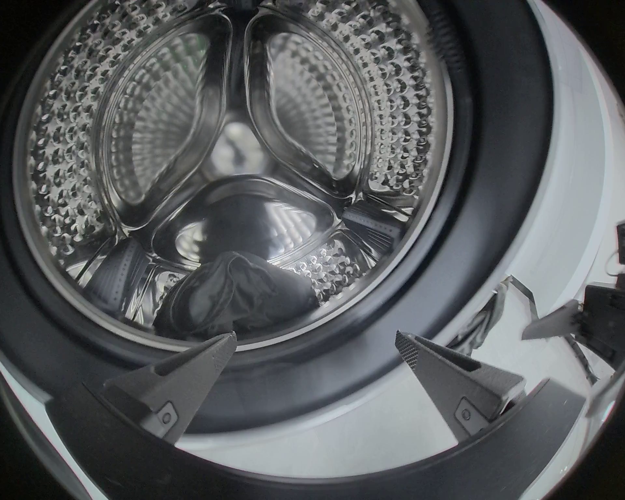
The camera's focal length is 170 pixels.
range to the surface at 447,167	10.5 cm.
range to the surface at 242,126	19.8 cm.
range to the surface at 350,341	13.7 cm.
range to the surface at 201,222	26.6 cm.
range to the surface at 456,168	9.8 cm.
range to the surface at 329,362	12.9 cm.
